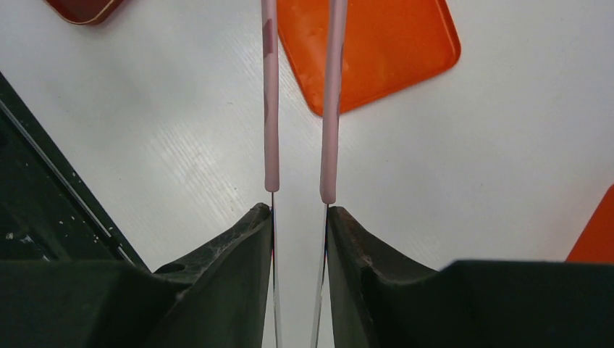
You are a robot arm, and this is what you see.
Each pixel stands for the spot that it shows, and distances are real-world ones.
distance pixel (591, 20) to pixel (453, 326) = 49.5 centimeters
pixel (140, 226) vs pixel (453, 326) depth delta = 33.2 centimeters
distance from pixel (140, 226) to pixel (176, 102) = 15.1 centimeters
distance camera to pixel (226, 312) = 6.0 centimeters
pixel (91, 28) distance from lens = 35.5 centimeters
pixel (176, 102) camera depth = 36.0 centimeters
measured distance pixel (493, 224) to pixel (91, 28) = 52.2 centimeters
